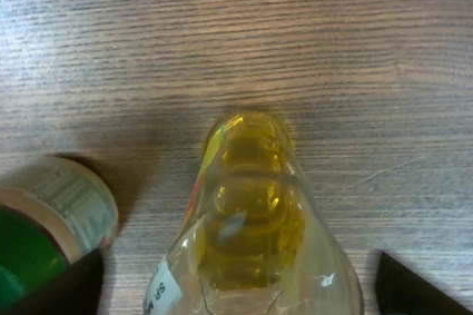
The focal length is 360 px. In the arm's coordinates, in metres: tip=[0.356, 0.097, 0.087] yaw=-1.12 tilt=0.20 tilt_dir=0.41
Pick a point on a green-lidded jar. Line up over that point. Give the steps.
Green-lidded jar: pixel (38, 217)
Where the gripper would land: (238, 157)
Error right in the picture ≈ -0.077 m
Error up in the picture ≈ -0.007 m
Picture right, in the arm's axes = (cos(yaw), sin(yaw)) = (cos(-1.12), sin(-1.12)) = (0.436, -0.900)
Picture up, in the arm's axes = (-sin(yaw), cos(yaw)) = (0.900, 0.436)
Move = error right * picture right + error up * picture up = -0.077 * (0.436, -0.900) + (-0.007) * (0.900, 0.436) = (-0.040, 0.066) m
New position = tip + move = (0.356, 0.097) + (-0.040, 0.066) = (0.316, 0.163) m
Distance to move = sqrt((-0.040)^2 + 0.066^2) = 0.077 m
Lined up to begin with (within 0.02 m)? 0.077 >= 0.02, so no
